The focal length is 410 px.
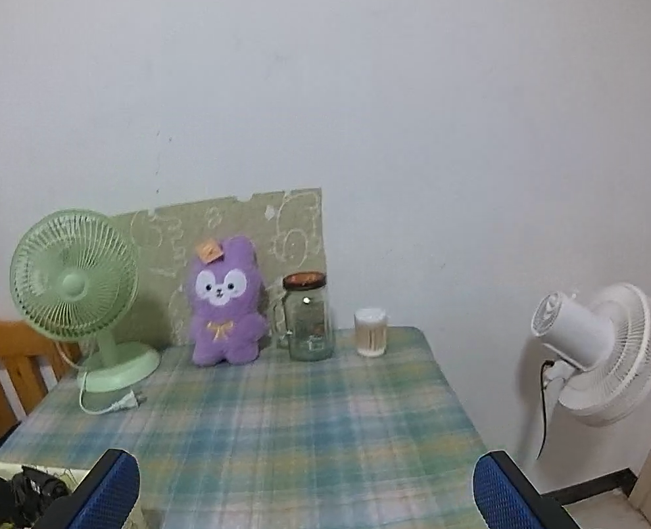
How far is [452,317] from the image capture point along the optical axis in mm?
800

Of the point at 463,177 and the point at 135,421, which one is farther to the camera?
the point at 463,177

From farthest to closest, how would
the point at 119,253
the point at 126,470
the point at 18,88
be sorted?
the point at 18,88 > the point at 119,253 > the point at 126,470

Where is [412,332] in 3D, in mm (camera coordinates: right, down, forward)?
(169, 127, 763)

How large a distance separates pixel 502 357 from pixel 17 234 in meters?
1.103

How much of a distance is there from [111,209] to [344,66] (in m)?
0.510

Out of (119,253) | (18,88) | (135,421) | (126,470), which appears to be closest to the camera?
(126,470)

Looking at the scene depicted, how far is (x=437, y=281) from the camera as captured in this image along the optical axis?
0.780 m

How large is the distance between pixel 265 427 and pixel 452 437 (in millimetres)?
242

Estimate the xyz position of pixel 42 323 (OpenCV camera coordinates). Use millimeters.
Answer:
(-442, 73, 519)

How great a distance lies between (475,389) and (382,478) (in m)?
0.534

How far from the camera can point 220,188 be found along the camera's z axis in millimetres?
715

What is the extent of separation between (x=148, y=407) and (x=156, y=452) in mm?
119

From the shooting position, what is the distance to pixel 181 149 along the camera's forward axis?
69.2 centimetres

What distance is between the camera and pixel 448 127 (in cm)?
71.3

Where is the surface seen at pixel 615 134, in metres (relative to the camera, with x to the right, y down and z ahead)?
(0.659, -0.333, 0.724)

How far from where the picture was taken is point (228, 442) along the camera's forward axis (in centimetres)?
46.7

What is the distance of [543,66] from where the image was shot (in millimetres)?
686

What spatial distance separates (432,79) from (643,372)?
2.091 feet

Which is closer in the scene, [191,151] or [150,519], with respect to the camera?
[150,519]

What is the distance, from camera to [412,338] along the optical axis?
734mm

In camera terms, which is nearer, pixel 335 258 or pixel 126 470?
pixel 126 470

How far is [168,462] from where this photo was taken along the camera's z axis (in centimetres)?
43.1
